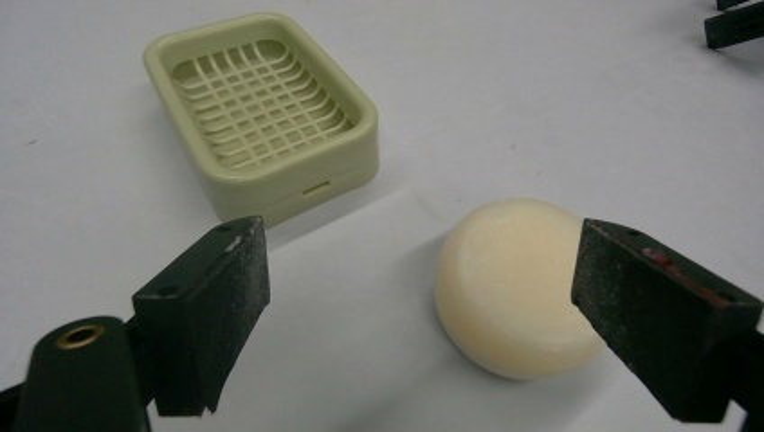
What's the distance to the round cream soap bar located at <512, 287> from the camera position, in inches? Looks like 5 in.
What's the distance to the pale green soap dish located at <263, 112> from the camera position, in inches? Looks like 8 in.
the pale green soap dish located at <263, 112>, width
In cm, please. About 8 cm across.
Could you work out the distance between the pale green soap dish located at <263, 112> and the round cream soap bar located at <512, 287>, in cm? I get 15 cm.
